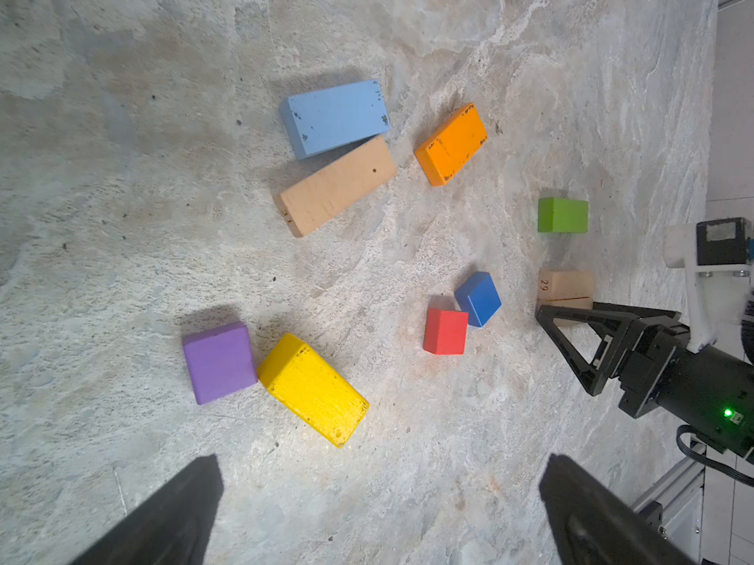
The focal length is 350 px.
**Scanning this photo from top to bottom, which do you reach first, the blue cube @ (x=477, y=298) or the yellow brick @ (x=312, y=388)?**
the blue cube

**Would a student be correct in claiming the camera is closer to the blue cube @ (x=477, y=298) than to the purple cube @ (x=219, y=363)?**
no

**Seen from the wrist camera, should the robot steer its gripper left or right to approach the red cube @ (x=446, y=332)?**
right

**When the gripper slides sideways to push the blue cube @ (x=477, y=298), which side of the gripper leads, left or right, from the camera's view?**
right

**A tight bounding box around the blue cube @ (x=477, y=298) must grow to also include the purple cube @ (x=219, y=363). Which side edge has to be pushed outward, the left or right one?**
left

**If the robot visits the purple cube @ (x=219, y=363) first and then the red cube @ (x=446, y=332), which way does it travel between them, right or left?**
right

